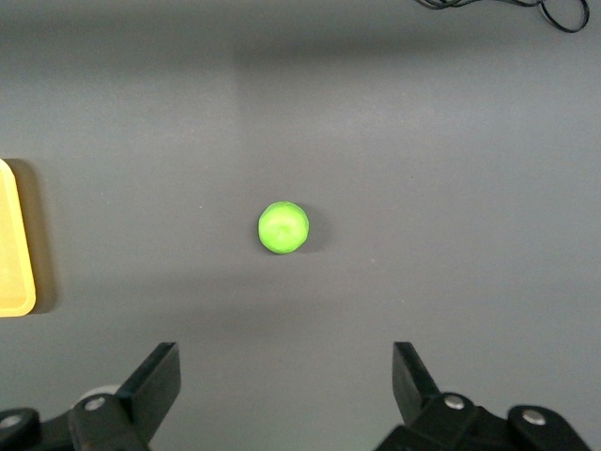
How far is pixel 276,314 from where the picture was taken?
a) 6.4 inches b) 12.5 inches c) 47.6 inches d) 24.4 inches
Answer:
d
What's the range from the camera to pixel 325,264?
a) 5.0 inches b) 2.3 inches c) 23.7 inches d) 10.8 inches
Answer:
c
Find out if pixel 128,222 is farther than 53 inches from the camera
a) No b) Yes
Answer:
a
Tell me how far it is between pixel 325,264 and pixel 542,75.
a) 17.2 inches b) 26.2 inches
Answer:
a
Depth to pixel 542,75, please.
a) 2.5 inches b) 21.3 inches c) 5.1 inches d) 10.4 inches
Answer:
b
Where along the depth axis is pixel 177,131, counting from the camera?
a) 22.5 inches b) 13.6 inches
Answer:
a
